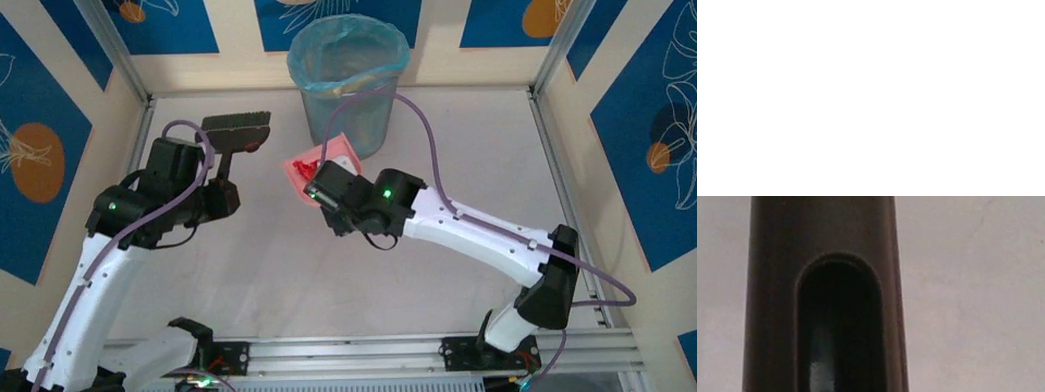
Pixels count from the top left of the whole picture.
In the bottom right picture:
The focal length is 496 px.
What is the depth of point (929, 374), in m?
0.390
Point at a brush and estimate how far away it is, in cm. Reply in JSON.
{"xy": [822, 257], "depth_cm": 7.1}
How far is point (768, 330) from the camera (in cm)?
6.9
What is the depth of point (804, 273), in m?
0.071
